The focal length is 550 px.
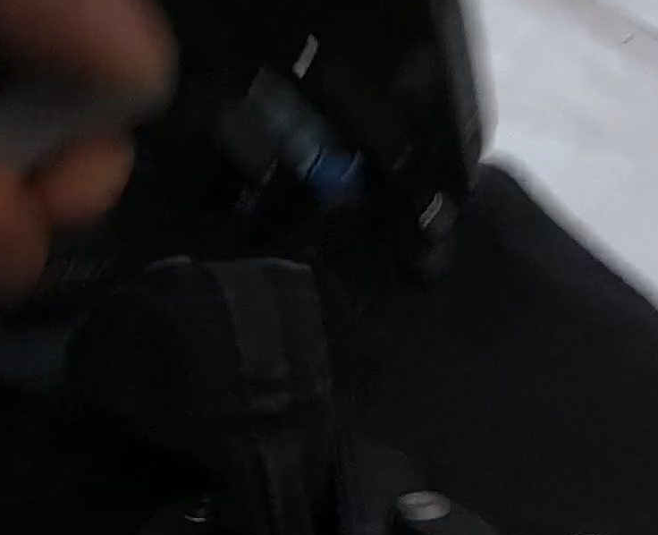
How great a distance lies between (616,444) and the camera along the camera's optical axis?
0.156 m

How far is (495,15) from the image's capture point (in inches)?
20.13

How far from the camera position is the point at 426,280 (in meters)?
0.182

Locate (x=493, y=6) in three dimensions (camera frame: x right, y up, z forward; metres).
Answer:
(0.185, 0.286, 0.540)

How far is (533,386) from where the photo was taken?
166mm

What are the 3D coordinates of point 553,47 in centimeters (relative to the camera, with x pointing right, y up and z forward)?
(24.1, 23.1, 51.7)

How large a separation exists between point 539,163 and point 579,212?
41 mm

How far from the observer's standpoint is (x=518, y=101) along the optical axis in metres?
0.361

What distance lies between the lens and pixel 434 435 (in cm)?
15.3

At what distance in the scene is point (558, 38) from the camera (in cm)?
56.1

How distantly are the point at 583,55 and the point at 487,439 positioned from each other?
1.822 ft

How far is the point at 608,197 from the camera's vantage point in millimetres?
314

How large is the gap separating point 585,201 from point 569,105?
149 mm

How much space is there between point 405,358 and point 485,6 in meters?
0.486

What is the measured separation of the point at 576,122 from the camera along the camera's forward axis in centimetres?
38.2

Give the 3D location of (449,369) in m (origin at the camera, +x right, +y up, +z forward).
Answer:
(0.037, -0.032, 0.167)
